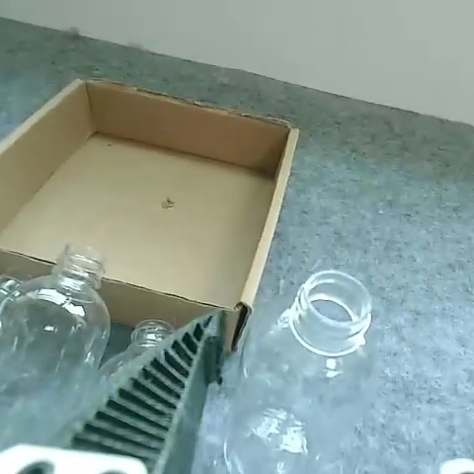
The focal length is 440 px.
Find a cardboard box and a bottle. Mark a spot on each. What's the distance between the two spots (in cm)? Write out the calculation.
Cardboard box: at (160, 182), depth ≈ 29.6 cm
Bottle: at (323, 389), depth ≈ 21.2 cm
Offset across the image ≈ 14.6 cm
Depth offset = 29.6 - 21.2 = 8.4 cm
Total distance = √(offset across the image² + depth offset²) = √(14.6² + 8.4²) = 16.8 cm
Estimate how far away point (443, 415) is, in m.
0.213
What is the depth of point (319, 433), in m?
0.197
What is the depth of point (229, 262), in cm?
25.6
